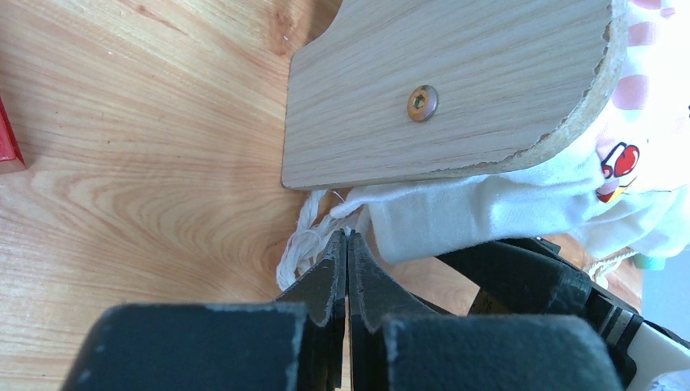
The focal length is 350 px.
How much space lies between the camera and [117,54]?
0.145 metres

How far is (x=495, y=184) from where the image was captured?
0.402 feet

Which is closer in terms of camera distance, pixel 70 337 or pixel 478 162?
pixel 478 162

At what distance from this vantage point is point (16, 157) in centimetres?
11.2

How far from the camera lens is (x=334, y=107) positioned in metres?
0.158

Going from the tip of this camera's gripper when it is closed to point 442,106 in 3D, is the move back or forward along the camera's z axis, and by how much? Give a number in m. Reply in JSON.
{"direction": "back", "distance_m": 0.039}

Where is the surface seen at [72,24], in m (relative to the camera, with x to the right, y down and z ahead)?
(-0.110, -0.068, 0.136)

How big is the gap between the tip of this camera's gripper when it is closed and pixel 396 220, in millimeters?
22

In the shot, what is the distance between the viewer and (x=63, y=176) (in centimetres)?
13.3

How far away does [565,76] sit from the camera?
0.277 feet

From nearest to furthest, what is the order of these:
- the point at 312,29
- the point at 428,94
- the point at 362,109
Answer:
the point at 428,94 → the point at 362,109 → the point at 312,29

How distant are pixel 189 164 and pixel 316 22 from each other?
115mm

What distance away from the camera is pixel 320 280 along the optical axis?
0.093 metres

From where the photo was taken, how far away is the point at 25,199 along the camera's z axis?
0.412 ft

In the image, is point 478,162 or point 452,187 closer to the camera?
point 478,162

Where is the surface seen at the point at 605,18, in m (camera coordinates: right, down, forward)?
(0.058, -0.041, 0.079)

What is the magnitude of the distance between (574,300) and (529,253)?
0.062 ft

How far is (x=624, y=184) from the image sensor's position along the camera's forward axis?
12.6cm

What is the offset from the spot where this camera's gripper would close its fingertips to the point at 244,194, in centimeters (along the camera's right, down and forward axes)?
(-5.3, -2.0, 2.8)

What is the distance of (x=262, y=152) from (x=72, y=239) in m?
0.088

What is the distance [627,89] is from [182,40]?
18.1 cm

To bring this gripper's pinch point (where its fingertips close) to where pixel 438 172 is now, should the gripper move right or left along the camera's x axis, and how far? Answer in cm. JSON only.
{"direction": "right", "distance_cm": 2.9}

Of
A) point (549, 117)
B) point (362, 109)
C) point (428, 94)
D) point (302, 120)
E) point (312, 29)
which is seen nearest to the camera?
point (549, 117)

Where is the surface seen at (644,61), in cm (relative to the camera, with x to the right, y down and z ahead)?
(10.1, -4.8, 12.0)

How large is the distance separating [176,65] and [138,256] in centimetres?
8.6

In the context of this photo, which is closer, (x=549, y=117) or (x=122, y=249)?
(x=549, y=117)

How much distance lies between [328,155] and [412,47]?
0.057 meters
